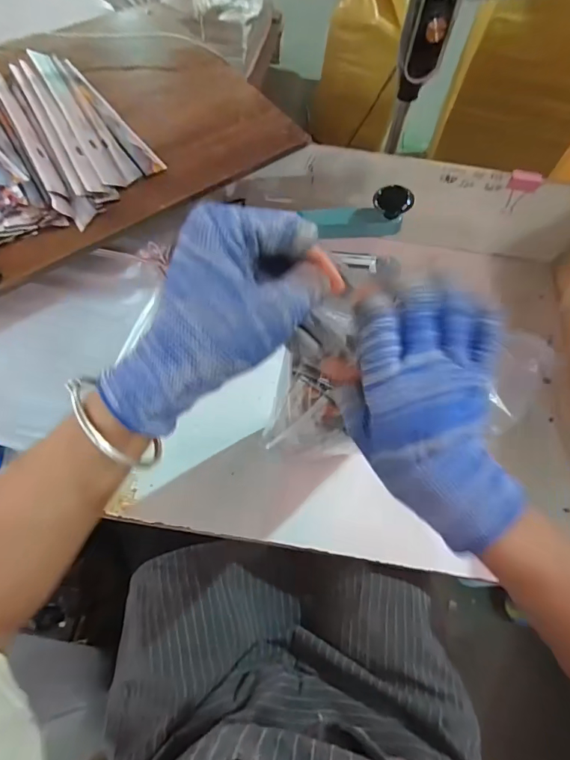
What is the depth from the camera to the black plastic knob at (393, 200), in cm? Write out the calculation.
Edges: (383, 216), (409, 189)
Real size across the view: about 4.5 cm
Apparent size = sqrt((409 - 383)^2 + (216 - 189)^2) = 37 px
Focal length: about 430 px
Depth = focal length * real size / apparent size = 430 * 4.5 / 37 = 52.3 cm
